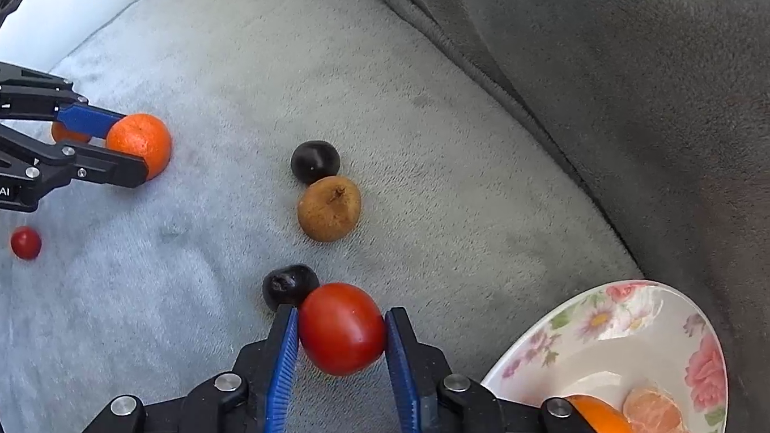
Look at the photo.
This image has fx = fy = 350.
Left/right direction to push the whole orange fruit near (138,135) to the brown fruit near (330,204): right.
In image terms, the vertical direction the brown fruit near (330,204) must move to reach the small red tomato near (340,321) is down.
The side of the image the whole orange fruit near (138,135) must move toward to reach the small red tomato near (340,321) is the right.
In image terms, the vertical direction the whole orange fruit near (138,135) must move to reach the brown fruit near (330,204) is down.
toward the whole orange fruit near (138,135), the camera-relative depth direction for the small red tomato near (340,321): farther
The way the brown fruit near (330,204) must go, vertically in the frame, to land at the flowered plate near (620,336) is down.
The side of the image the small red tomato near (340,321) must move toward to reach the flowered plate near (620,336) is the right.
